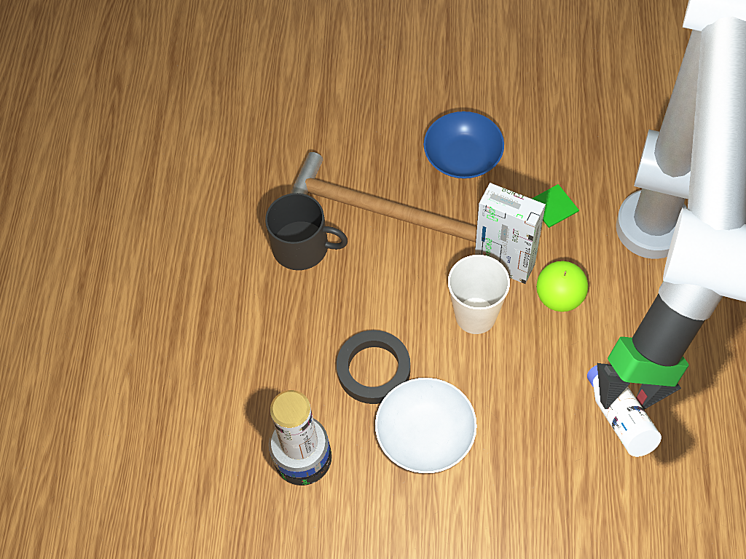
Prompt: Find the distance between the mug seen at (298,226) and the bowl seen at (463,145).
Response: about 0.31 metres

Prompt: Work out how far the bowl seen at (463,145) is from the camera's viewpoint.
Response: about 1.97 metres

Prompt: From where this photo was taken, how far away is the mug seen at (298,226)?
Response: about 1.90 metres

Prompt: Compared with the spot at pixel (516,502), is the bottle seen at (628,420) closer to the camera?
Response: yes

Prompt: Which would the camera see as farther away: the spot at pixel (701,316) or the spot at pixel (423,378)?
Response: the spot at pixel (423,378)

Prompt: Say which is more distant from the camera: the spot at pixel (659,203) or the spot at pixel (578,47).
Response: the spot at pixel (578,47)

